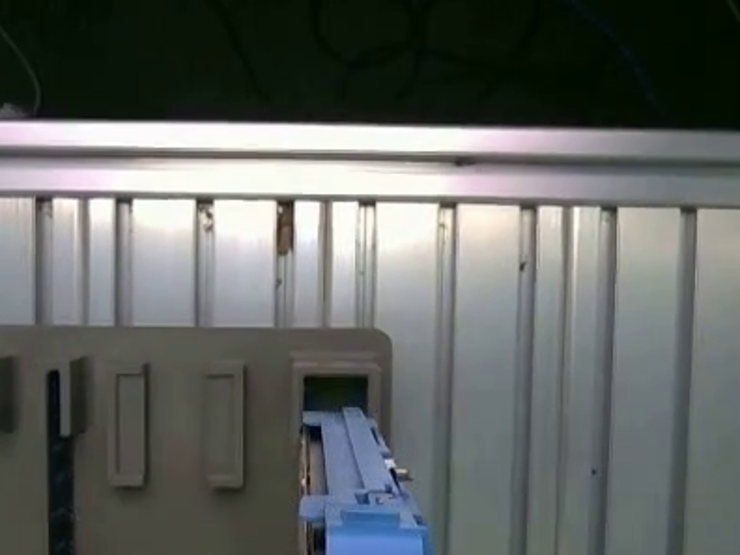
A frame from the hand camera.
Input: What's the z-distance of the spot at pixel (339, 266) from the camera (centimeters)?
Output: 36.8
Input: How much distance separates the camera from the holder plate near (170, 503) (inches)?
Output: 13.8
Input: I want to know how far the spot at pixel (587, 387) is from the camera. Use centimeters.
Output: 37.7
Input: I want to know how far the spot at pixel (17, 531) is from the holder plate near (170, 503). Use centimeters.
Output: 7.8
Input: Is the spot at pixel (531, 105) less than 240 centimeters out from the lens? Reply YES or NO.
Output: YES
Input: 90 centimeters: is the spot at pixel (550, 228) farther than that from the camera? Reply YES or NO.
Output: NO
